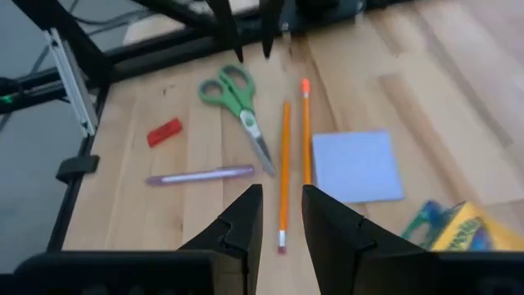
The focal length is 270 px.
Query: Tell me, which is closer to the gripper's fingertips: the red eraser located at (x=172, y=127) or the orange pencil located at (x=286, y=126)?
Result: orange pencil
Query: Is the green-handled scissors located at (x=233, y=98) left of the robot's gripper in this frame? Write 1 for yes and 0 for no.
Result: 1
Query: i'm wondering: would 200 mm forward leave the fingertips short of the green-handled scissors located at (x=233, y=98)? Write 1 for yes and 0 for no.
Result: 1
